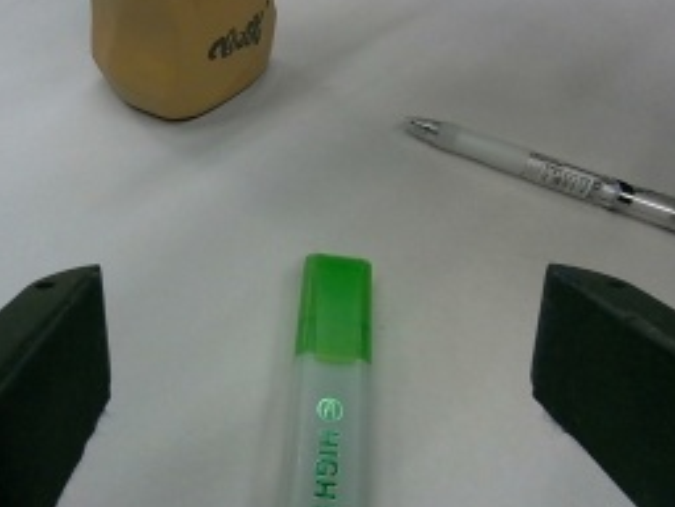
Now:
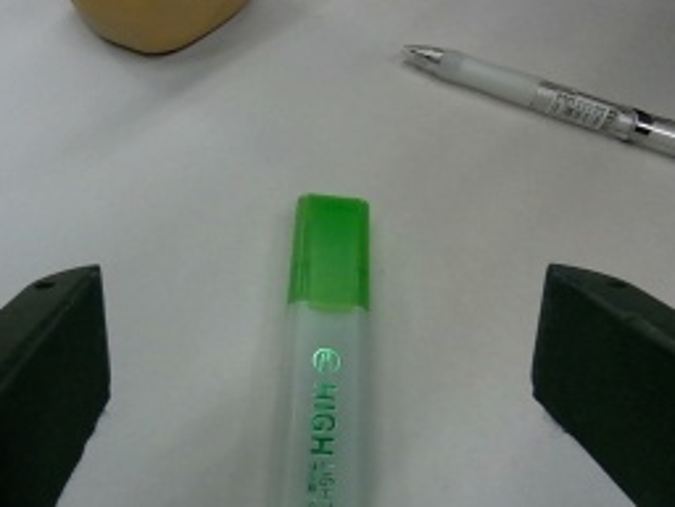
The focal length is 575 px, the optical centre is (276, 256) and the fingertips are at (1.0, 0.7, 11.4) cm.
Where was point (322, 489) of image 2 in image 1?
out of view
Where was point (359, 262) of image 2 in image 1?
[362, 318]
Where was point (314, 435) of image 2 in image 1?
[318, 479]
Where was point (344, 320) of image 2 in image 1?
[347, 372]
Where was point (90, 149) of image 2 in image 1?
[114, 206]
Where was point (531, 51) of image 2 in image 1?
[522, 126]
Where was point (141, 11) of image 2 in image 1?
[165, 82]
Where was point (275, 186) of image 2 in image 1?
[284, 244]
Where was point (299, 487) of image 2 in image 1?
out of view
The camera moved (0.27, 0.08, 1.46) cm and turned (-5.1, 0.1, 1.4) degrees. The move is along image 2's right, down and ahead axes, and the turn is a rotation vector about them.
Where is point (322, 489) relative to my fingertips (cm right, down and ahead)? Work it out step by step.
In image 1: out of view, so can't triangulate
Depth ≈ 13.8 cm
Right of the camera = (x − centre x) × depth ÷ focal length = (322 − 276) × 13.8 ÷ 575 = 1.1 cm
Down from the camera = (y − centre y) × depth ÷ focal length = (489 − 256) × 13.8 ÷ 575 = 5.6 cm
Offset = (right, down, depth) − fingertips = (1.1, 5.6, 13.8) − (1.0, 0.7, 11.4) = (0.1, 4.9, 2.4) cm
Between the fingers? no
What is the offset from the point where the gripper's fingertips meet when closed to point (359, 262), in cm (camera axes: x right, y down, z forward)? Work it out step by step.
In image 1: (362, 318)
Lens distortion: small
Corrected for the turn = (362, 318) rotated by (5.1, -0.1, -1.4) degrees = (361, 264)
Disparity in x = 361 − 359 = 2 px, too small to triangulate
Depth ≈ 17.2 cm
Right of the camera = (x − centre x) × depth ÷ focal length = (359 − 276) × 17.2 ÷ 575 = 2.5 cm
Down from the camera = (y − centre y) × depth ÷ focal length = (262 − 256) × 17.2 ÷ 575 = 0.2 cm
Offset = (right, down, depth) − fingertips = (2.5, 0.2, 17.2) − (1.0, 0.7, 11.4) = (1.5, -0.5, 5.8) cm
Between the fingers? no
